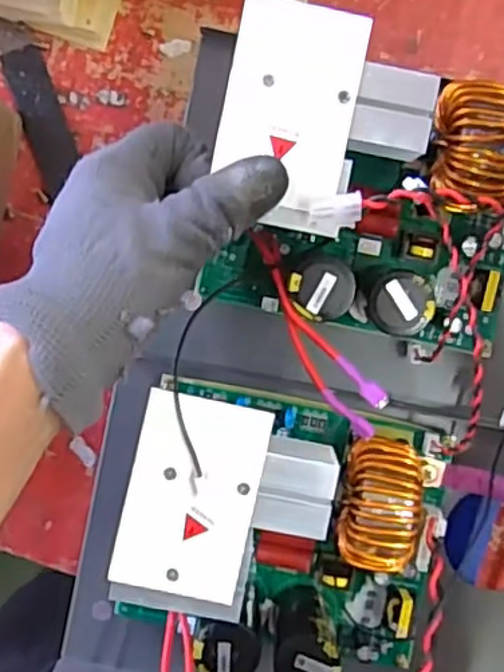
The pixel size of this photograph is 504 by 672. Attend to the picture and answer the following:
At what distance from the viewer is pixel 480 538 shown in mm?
389

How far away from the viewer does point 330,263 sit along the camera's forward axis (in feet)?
1.044

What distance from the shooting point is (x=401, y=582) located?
0.377 metres

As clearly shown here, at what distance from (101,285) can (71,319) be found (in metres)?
0.016

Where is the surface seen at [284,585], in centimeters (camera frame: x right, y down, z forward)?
(1.7, 12.4, 38.5)

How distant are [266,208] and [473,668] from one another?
0.900ft

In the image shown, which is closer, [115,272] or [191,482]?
[115,272]

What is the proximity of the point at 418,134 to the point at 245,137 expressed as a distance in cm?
7.1

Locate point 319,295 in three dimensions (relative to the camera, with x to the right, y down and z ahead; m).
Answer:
(0.029, -0.017, 0.319)

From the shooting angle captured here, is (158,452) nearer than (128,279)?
No

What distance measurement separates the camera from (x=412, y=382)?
38.2 centimetres

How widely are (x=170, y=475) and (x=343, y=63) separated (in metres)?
0.180

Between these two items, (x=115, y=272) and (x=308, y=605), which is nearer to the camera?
(x=115, y=272)

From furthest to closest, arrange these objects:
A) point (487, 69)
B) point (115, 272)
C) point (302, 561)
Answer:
1. point (487, 69)
2. point (302, 561)
3. point (115, 272)

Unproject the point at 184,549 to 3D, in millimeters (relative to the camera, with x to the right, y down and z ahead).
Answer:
(-27, 87, 315)

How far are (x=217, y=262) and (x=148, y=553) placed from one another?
0.453 ft

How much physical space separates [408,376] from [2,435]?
206 millimetres

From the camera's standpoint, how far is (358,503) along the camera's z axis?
12.95 inches

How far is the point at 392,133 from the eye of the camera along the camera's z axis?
299 millimetres

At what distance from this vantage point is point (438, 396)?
1.241 feet

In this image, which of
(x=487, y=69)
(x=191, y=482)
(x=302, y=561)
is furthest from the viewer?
(x=487, y=69)

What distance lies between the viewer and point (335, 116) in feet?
0.973

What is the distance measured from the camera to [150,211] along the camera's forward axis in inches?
10.80
